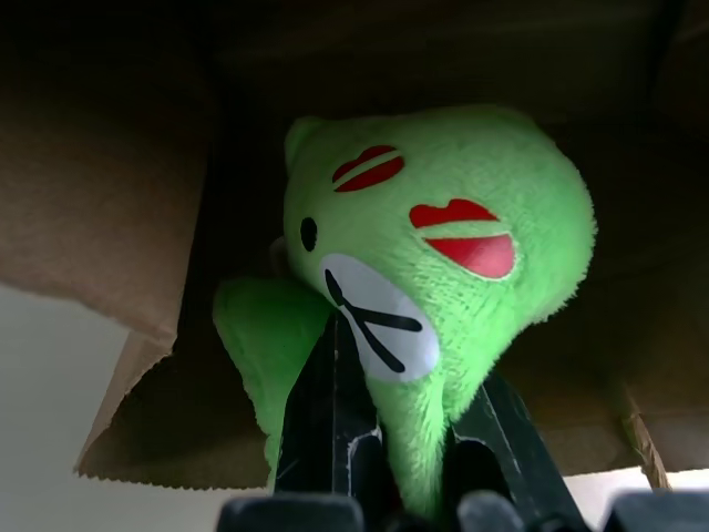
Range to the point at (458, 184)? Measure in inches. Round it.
It's about 3in away.
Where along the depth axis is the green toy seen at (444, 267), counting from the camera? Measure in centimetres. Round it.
That's 7cm.
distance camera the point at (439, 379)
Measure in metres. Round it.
It's 0.06m away.
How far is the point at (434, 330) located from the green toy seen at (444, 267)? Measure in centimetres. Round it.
approx 1cm
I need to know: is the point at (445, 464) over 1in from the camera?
Yes.
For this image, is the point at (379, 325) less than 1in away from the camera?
No.
